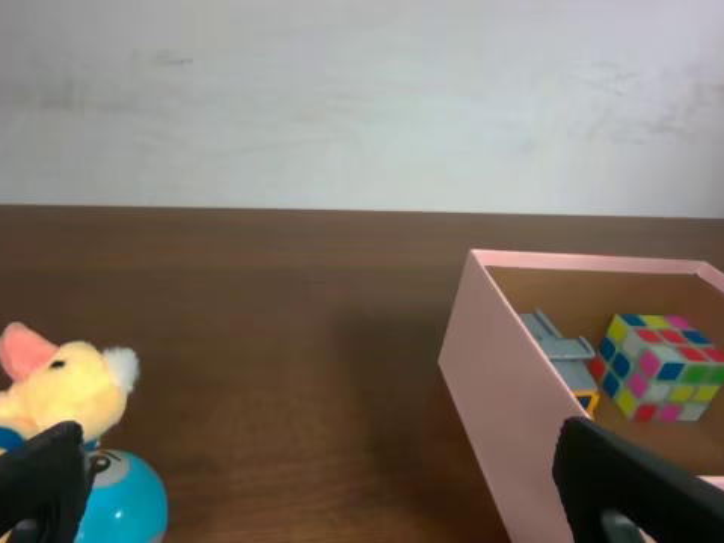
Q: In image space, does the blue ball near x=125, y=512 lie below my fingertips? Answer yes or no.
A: Yes.
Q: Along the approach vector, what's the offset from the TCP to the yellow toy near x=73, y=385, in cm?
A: 11.7 cm or so.
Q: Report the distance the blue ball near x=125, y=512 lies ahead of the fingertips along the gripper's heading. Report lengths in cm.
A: Roughly 7.1 cm ahead of the tips.
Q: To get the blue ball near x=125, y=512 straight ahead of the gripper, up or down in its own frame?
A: To aim directly at the blue ball near x=125, y=512, the end effector must shift, in its own frame, down.
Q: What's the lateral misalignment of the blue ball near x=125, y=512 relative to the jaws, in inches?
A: Just about 3.4 in to the left.
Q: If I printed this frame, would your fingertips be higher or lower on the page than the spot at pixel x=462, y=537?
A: In the frame, the fingertips appear higher than the spot at pixel x=462, y=537.
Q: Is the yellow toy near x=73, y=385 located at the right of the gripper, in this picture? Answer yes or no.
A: no
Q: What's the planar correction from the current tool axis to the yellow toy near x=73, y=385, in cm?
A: Go 12.3 cm to the left and 8.1 cm down.
